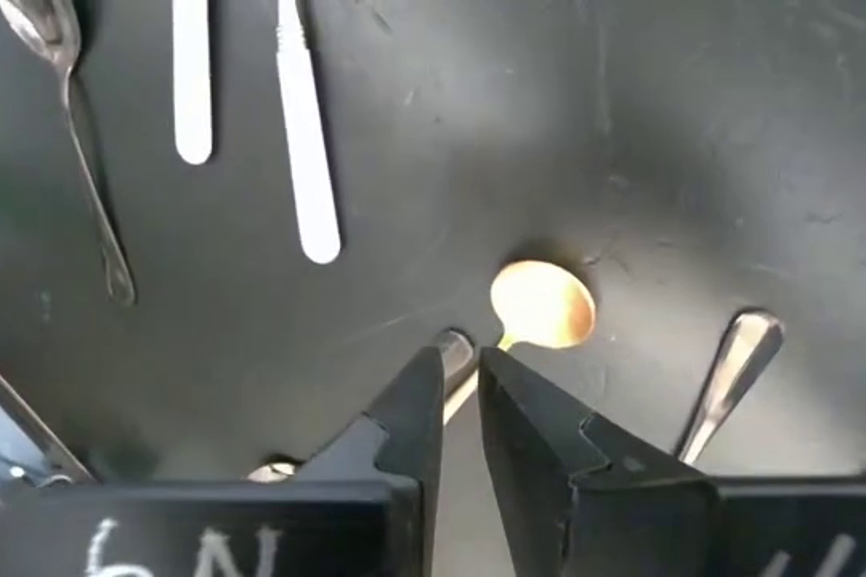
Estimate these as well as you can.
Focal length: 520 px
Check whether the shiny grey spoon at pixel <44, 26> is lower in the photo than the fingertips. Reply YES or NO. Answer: NO.
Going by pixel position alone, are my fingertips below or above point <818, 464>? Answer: Above.
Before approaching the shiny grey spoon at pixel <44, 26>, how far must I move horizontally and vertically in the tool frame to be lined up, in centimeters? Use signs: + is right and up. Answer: [-17.1, 8.1]
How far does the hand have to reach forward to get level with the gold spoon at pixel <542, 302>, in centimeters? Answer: 8.2
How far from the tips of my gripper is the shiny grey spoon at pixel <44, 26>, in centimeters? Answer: 24.0
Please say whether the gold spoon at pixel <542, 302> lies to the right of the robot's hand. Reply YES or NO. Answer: YES.
